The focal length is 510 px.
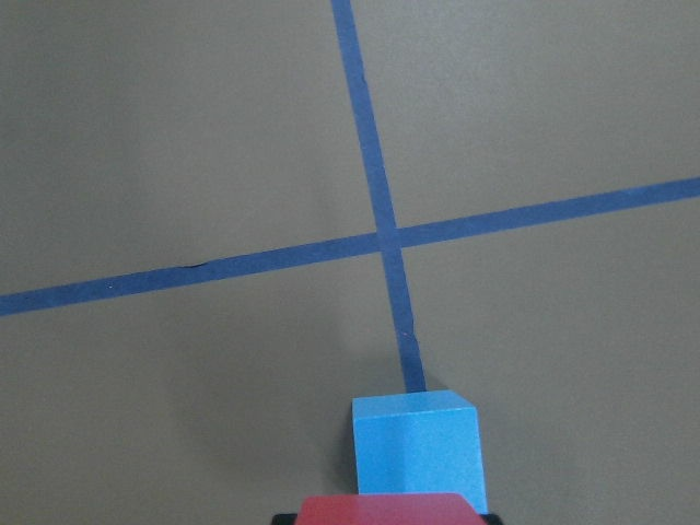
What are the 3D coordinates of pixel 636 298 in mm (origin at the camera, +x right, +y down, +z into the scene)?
(141, 16, 249)

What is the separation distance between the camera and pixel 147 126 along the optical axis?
25.4 centimetres

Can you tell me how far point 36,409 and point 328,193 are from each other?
17.4 centimetres

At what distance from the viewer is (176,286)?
24.7 cm

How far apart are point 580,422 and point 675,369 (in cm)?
5.4

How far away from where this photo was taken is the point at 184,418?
241mm

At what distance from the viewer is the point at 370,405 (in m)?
0.219

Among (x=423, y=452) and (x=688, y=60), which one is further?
(x=688, y=60)

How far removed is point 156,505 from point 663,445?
0.242m

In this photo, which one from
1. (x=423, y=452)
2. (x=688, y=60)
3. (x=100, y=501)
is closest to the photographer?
(x=423, y=452)

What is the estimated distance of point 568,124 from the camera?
0.845ft

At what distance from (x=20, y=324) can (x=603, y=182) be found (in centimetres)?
29.5

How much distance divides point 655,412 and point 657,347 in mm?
31

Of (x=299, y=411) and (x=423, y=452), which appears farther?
(x=299, y=411)

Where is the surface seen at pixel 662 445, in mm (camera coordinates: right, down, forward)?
(150, 87, 242)

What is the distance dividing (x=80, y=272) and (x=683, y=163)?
305 mm

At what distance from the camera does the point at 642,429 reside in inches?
9.57

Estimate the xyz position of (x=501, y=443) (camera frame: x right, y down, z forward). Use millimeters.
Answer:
(72, 85, 242)

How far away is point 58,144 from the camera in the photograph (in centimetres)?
25.3

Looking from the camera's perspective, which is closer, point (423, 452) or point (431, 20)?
point (423, 452)

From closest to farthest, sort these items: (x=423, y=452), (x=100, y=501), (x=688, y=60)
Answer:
1. (x=423, y=452)
2. (x=100, y=501)
3. (x=688, y=60)

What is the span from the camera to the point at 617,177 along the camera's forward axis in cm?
25.5

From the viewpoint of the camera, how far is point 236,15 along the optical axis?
0.261 metres
